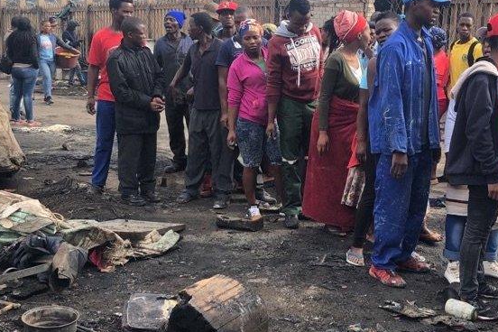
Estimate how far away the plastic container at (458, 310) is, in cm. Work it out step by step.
Opposite edges: (444, 305), (475, 314)
True size ≈ 21.1 cm
Apparent size = √((475 - 444)² + (314 - 305)²) = 32 px
Focal length ≈ 680 px
Distance = focal length × true size / apparent size = 680 × 21.1 / 32 = 448.4 cm
